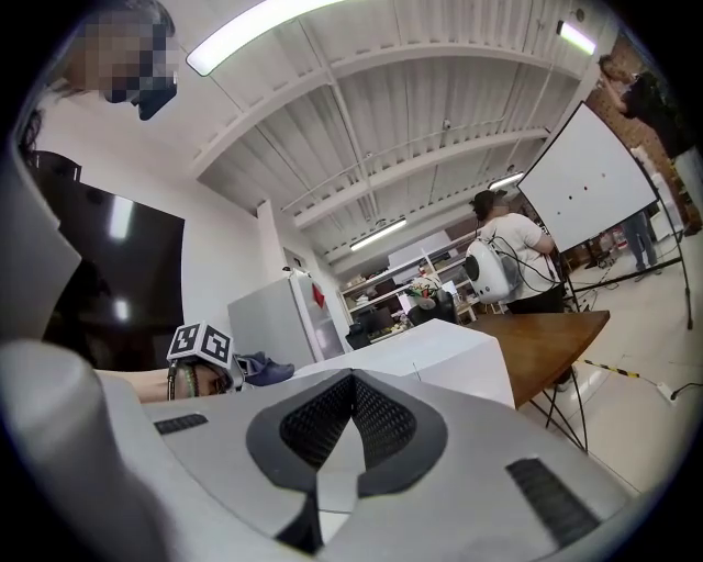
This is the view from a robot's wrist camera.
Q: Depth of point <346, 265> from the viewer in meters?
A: 4.06
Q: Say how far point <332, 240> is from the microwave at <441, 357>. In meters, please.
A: 3.55
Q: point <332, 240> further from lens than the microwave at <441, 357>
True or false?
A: True
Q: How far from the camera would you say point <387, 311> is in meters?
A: 3.11
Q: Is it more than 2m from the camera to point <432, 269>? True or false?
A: True
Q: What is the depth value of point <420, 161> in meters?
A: 2.04
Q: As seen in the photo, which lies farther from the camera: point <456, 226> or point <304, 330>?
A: point <456, 226>
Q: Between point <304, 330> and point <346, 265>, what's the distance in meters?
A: 3.29
